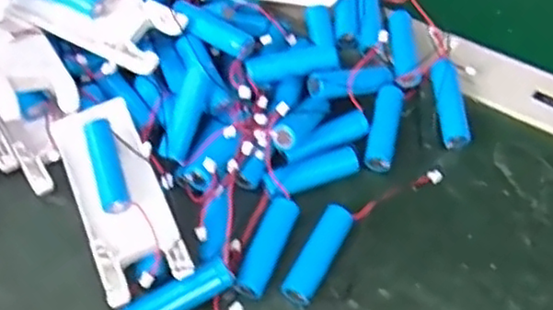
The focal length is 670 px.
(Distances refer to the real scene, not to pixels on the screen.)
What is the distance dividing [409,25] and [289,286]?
0.608ft

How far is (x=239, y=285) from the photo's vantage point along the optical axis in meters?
0.307

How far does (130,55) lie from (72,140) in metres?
0.056

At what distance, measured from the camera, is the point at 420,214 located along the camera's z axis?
346 mm

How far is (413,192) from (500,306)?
71 mm

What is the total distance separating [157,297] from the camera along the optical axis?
298 mm

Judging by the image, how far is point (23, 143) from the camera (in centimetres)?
35.1

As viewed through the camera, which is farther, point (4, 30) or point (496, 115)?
point (496, 115)

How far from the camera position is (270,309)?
312mm

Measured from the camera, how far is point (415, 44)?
40.3 cm

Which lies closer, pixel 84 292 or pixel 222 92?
pixel 84 292

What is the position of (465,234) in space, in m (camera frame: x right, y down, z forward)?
(0.096, 0.040, 0.341)

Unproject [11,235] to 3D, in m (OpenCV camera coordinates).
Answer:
(-0.128, 0.039, 0.323)

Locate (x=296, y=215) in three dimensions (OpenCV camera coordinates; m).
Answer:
(0.010, 0.030, 0.333)

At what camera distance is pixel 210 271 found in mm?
301

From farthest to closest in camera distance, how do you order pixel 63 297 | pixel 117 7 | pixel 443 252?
pixel 117 7 → pixel 443 252 → pixel 63 297

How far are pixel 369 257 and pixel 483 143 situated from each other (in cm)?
9.7

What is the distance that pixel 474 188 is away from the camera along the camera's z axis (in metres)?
0.356

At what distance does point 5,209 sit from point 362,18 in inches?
8.93

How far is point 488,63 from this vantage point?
39.5 cm

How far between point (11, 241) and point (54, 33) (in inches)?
4.55

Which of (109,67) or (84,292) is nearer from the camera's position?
(84,292)

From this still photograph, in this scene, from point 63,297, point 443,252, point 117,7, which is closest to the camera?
point 63,297
